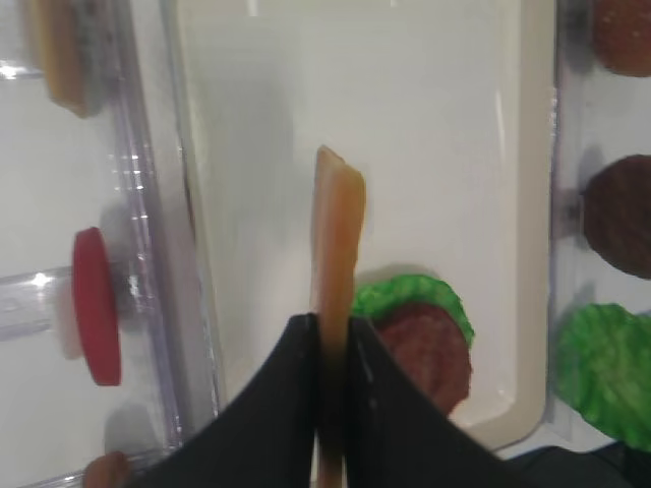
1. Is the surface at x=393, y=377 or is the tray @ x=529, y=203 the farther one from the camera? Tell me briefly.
Farther: the tray @ x=529, y=203
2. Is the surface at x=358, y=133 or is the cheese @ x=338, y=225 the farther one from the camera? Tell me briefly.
Farther: the surface at x=358, y=133
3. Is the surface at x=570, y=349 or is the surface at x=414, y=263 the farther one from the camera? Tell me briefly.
Farther: the surface at x=570, y=349
